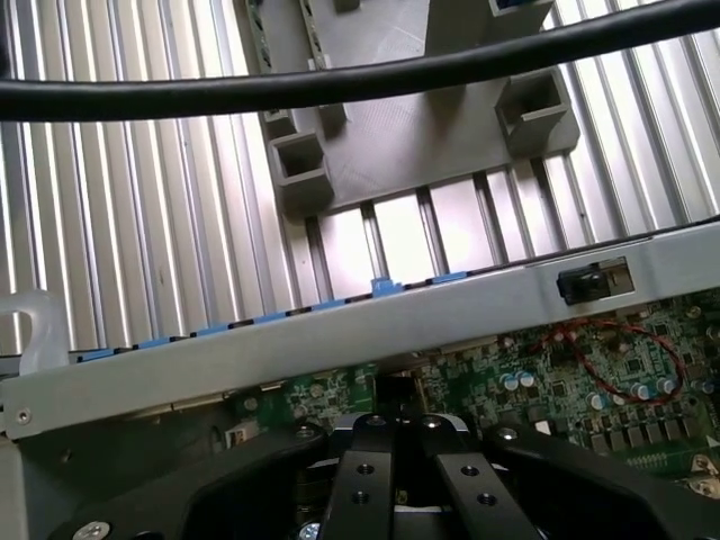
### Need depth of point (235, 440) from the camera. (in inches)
9.8 in

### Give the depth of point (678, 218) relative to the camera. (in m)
0.287 m

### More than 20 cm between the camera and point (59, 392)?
No

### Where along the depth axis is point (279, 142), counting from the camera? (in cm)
26.5 cm

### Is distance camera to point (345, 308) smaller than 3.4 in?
No

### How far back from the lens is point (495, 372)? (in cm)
26.3 cm

